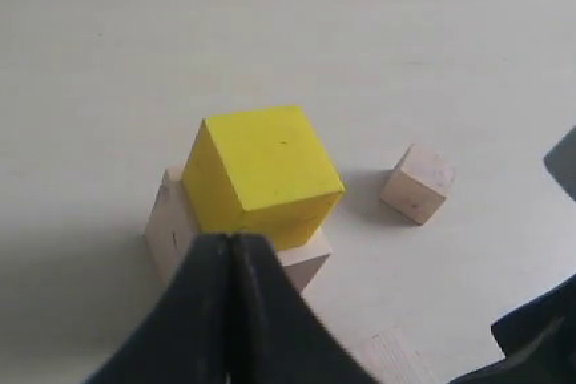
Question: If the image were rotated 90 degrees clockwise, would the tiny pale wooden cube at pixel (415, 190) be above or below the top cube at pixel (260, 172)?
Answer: below

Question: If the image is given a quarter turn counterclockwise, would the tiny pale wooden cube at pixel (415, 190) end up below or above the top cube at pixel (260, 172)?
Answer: above

